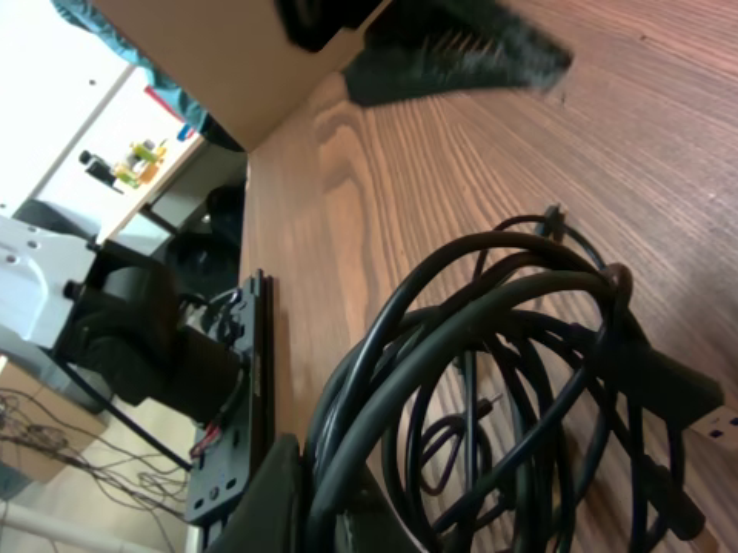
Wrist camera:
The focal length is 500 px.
How much is the distance from point x=79, y=191 to point x=46, y=63 (millimeters)?
Approx. 596 millimetres.
Based on this photo, what's the distance between point x=657, y=23 and point x=529, y=200 (millimeters)?
Approx. 145 millimetres.
Quick one: depth of point x=79, y=191 (millimeters)?
Approx. 2319 millimetres.
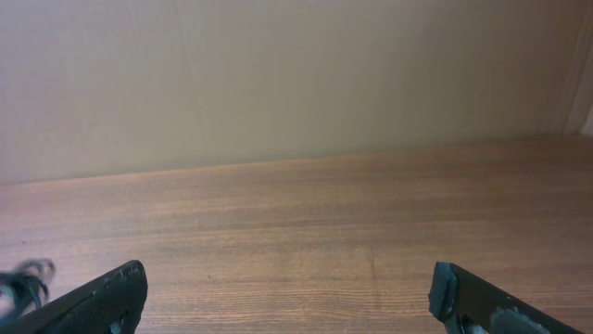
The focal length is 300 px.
How much is the distance from point x=28, y=263 to point x=337, y=59 (millimeters)?
Approx. 581 millimetres.
Based on this photo, what's the distance between point x=337, y=258 and point x=509, y=210 (millimeters)?
Approx. 246 millimetres.
Quick one: depth of point x=337, y=258 (millimeters)?
Approx. 358 millimetres.
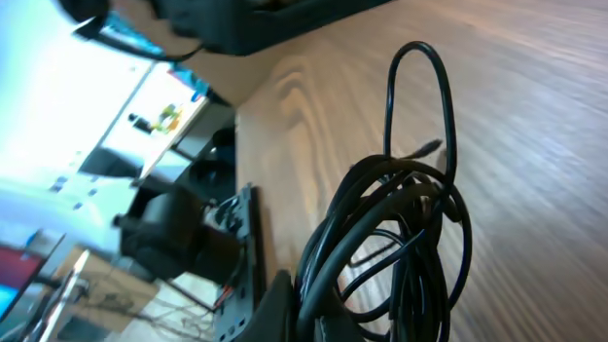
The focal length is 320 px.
How much is the distance from point x=305, y=312 to point x=555, y=33 (millimeters)?
Approx. 318 millimetres.
Based on this photo, what's the distance between point x=80, y=270 and point x=43, y=331 (millimeters)?
Approx. 246 millimetres.
Quick one: depth of point x=538, y=231 (millimeters)?
Approx. 200 millimetres.
